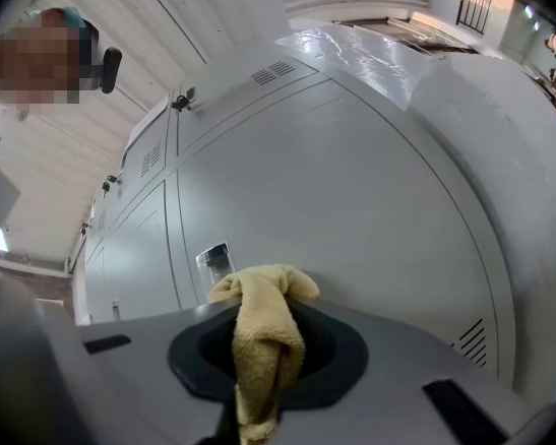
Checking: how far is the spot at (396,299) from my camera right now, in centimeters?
9.3 cm.
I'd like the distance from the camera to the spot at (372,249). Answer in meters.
0.108 m, roughly.
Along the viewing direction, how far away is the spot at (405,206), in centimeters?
I'd estimate 10.6 cm.
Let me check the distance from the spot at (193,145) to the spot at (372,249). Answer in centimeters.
I'd say 27.1 cm.
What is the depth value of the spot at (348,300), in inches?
4.1 in, roughly.
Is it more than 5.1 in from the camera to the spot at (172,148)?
yes
